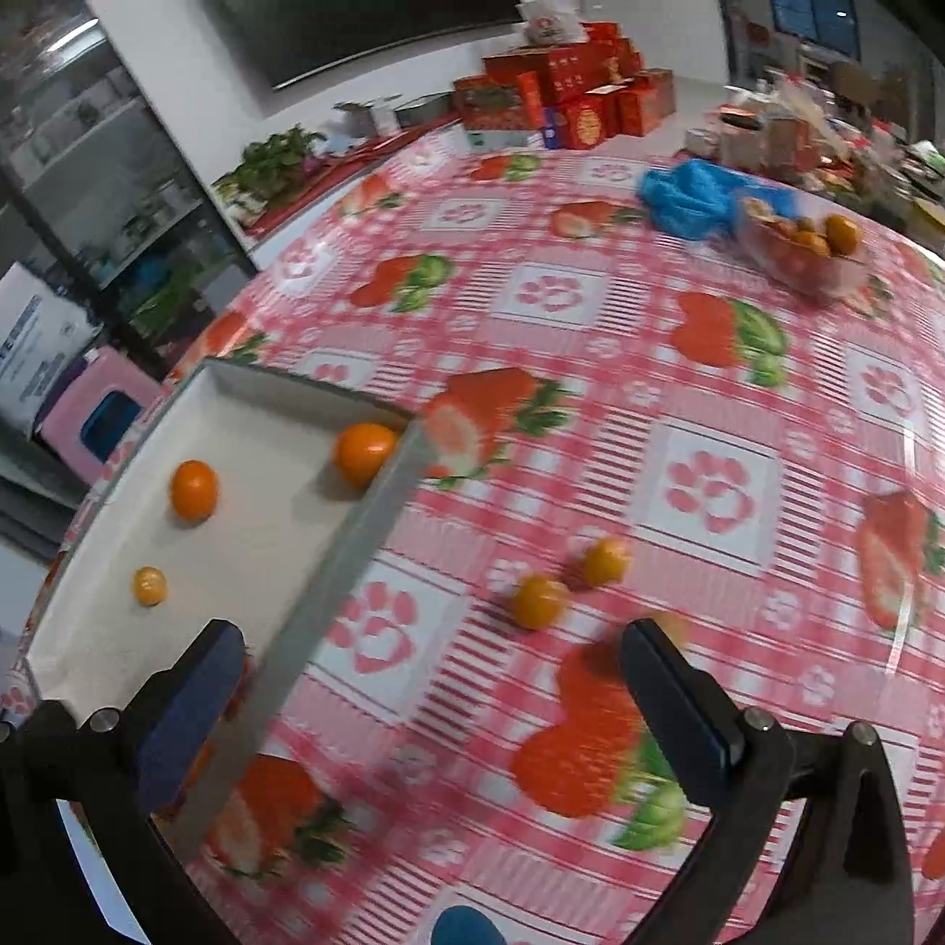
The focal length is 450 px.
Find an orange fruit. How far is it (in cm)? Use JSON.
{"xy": [362, 451], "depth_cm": 21.9}
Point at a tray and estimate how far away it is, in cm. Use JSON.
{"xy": [278, 559], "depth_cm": 23.7}
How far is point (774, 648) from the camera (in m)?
0.143
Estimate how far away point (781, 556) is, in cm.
16.0
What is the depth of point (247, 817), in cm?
17.2
